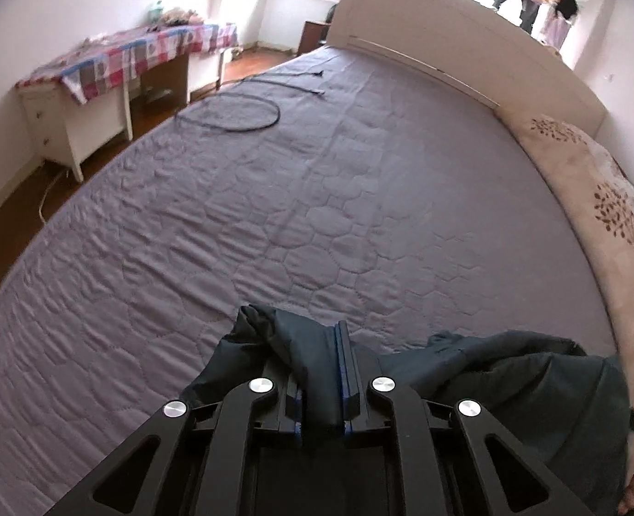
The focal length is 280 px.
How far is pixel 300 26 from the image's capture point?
2440mm

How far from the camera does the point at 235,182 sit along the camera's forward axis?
32.5 cm

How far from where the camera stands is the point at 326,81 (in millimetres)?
677

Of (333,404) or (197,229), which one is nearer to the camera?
(333,404)

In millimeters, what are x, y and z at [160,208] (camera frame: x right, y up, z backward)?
(-174, 55, -274)

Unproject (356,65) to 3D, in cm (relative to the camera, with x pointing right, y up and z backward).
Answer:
(15.3, 77.3, -92.4)

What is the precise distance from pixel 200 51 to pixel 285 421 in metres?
1.719

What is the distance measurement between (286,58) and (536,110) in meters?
2.610

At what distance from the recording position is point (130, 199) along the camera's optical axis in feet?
0.906

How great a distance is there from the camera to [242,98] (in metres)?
0.498

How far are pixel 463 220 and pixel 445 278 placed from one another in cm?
14.4

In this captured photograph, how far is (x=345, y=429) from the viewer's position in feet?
0.208

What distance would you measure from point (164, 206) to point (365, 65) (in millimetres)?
1087

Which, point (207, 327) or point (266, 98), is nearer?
point (207, 327)

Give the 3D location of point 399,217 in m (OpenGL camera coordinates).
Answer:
(0.109, 0.054, -0.355)

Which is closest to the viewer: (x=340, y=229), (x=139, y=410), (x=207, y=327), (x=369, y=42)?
(x=139, y=410)

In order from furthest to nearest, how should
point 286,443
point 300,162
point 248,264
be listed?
point 300,162, point 248,264, point 286,443

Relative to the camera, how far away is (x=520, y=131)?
0.984 metres

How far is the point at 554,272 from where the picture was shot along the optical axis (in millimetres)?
395

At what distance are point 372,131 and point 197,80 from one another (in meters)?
1.461

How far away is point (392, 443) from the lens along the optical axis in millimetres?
55

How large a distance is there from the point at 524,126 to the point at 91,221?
5.157 feet

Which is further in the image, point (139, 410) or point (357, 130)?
point (357, 130)
